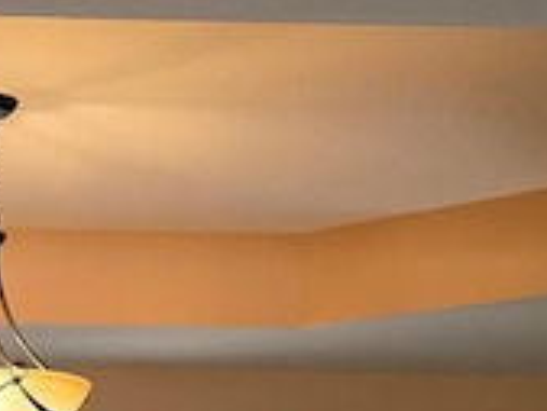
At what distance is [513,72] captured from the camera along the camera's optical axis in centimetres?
271

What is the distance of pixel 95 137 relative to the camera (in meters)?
3.03

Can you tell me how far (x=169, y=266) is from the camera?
391cm

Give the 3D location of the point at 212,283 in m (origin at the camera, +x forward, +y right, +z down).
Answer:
(3.92, -0.18, 0.22)

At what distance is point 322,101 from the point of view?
9.30 ft

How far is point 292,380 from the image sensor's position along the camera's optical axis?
465 cm

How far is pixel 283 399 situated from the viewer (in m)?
4.62

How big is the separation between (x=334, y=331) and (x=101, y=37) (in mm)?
1712

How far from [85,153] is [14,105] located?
39 cm

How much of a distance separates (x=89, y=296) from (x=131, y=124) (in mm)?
1001

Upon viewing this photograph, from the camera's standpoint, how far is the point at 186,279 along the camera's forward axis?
391 cm

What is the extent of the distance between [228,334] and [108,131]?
1.16 m

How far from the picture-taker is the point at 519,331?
4024 mm

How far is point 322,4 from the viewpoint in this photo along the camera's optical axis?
1801 millimetres

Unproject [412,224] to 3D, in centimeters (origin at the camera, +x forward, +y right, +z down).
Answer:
(378, 37, 5)

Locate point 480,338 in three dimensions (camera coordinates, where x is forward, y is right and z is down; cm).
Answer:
(411, 60, 39)

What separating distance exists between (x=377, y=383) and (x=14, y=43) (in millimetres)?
2516
